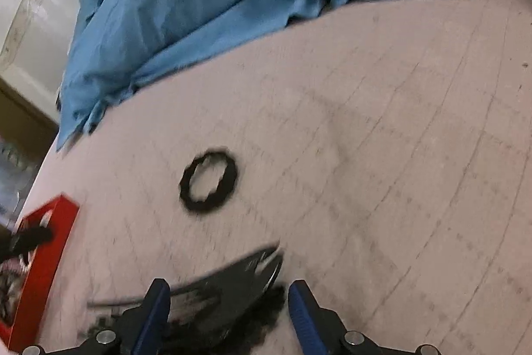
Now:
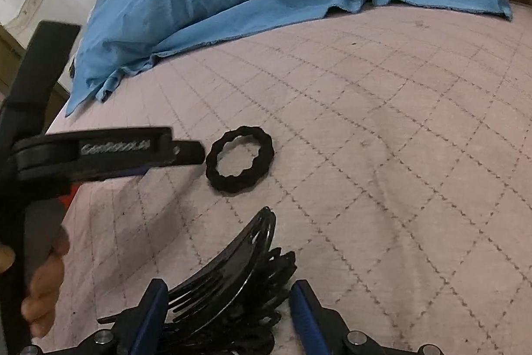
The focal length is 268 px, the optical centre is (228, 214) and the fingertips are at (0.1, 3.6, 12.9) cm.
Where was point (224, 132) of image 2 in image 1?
[193, 157]
